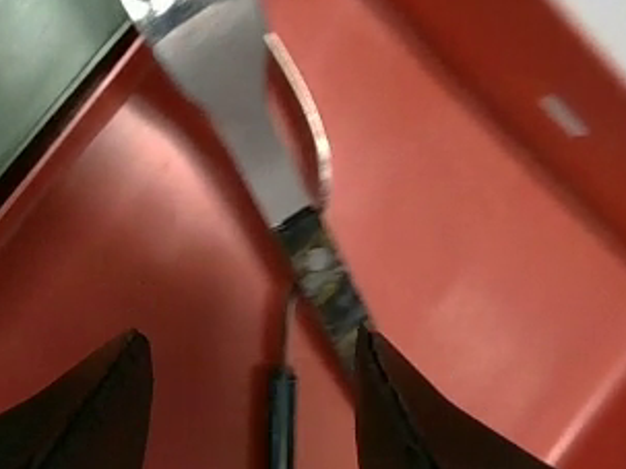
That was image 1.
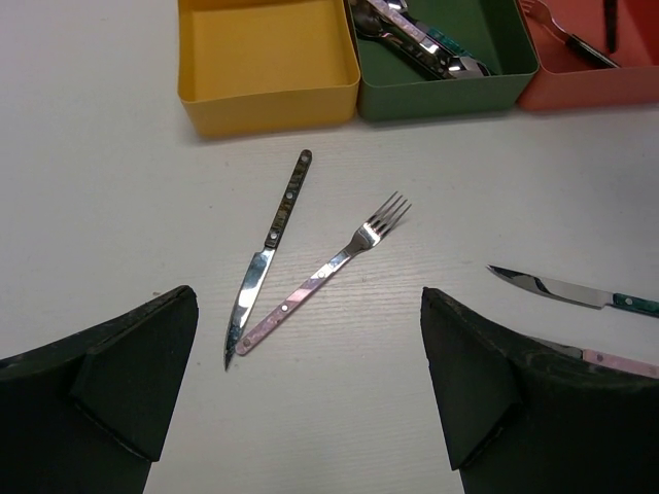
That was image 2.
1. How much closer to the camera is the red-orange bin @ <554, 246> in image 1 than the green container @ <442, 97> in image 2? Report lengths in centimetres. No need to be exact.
17 cm
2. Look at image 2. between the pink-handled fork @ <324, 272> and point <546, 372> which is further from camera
The pink-handled fork @ <324, 272>
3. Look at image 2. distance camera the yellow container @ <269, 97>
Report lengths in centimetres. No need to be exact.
40 cm
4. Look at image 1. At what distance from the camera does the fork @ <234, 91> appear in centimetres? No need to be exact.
17 cm
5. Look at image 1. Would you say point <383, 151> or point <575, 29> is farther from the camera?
Point <383, 151>
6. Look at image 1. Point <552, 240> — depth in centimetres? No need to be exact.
25 cm
